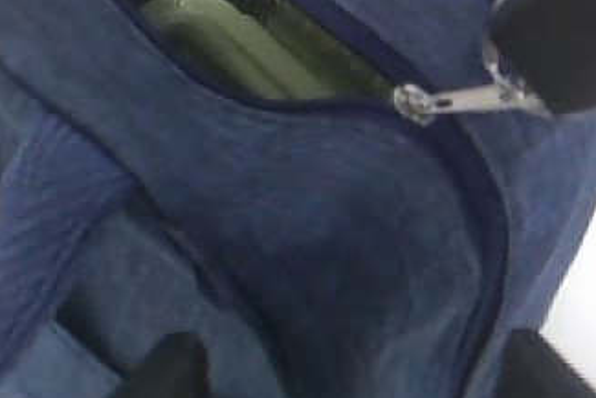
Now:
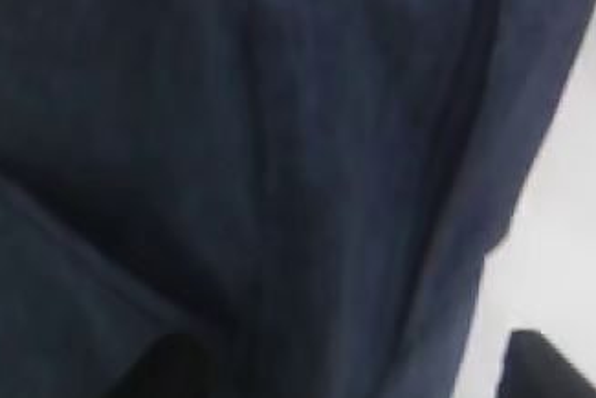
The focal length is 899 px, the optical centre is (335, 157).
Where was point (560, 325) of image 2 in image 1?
out of view
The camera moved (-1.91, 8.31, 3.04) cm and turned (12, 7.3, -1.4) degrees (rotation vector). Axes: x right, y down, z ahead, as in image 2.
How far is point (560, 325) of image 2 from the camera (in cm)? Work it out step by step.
Match in image 1: out of view, so can't triangulate
Depth ≈ 27.3 cm
